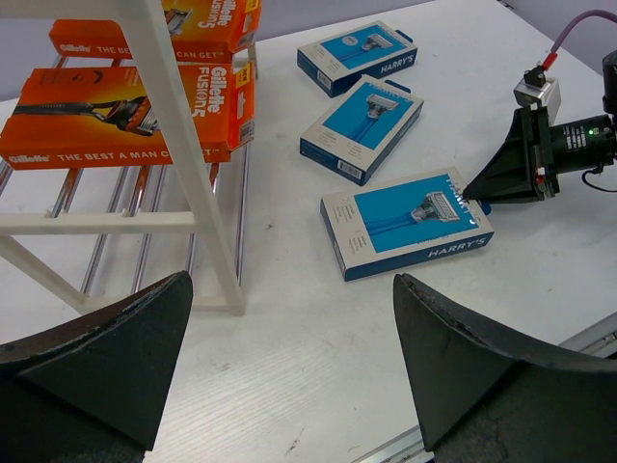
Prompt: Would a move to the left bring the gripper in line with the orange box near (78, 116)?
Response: yes

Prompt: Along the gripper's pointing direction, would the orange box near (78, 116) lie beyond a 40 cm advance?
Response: no

